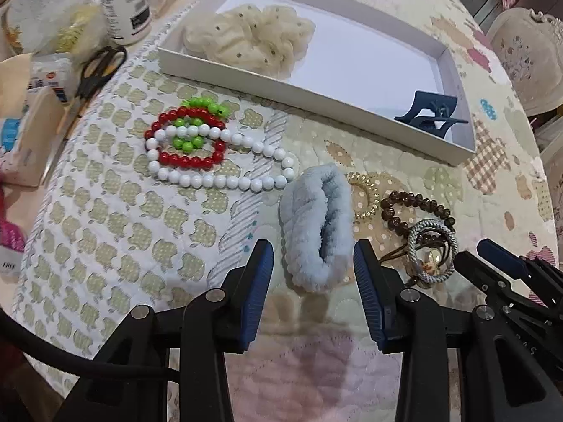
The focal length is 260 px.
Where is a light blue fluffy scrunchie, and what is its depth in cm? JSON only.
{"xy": [315, 206], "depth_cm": 15.7}
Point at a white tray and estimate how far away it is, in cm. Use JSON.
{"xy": [364, 66], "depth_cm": 28.1}
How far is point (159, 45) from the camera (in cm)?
18.1
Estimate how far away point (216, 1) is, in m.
0.251
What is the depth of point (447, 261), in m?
0.211
